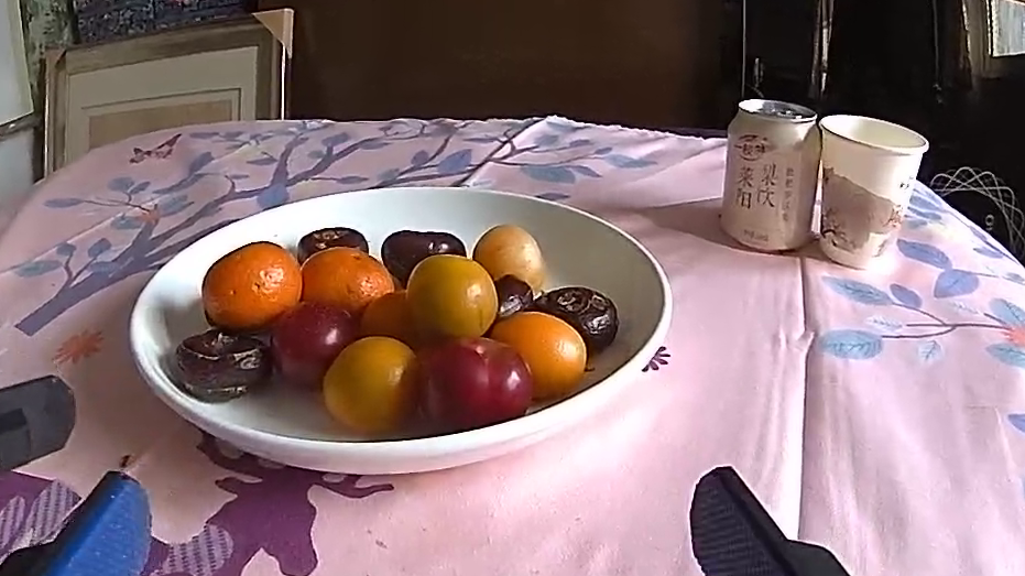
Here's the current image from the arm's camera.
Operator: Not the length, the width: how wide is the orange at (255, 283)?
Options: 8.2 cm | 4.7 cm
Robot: 4.7 cm
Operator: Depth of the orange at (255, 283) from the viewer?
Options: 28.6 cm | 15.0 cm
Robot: 28.6 cm
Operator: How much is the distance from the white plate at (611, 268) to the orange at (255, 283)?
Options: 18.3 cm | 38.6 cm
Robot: 18.3 cm
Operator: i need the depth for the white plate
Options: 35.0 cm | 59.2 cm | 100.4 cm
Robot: 35.0 cm
